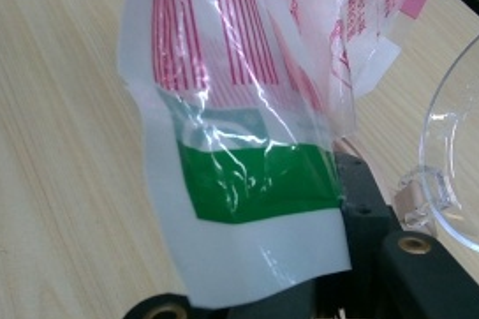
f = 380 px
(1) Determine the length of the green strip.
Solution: 3.1 centimetres
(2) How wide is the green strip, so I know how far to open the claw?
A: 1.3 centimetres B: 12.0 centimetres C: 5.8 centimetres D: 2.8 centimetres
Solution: A
